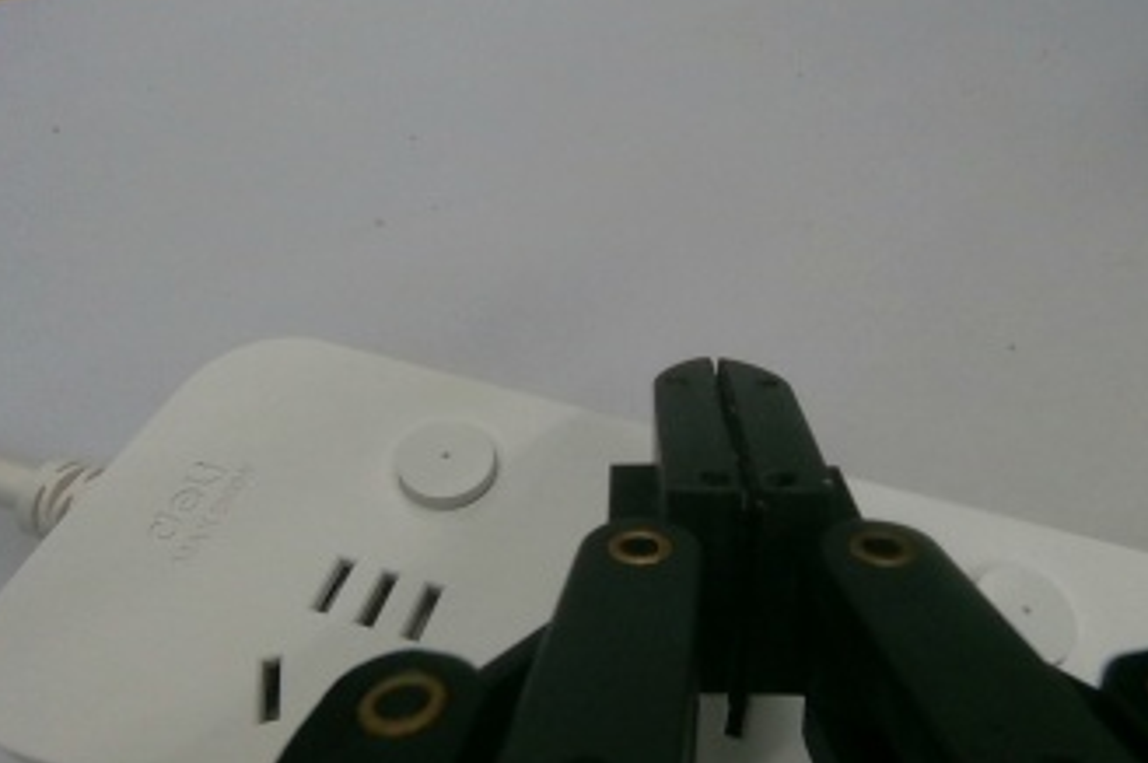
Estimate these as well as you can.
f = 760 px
Query: The round button at pixel x=446, y=467: how wide in cm?
Result: Something like 1.4 cm.
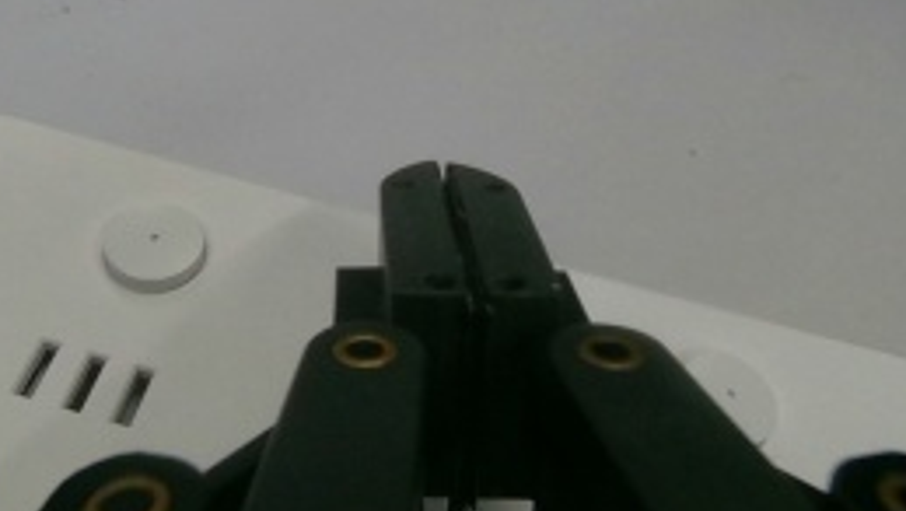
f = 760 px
Query: The round white button at pixel x=155, y=246: how wide in cm?
Result: Something like 1.4 cm.
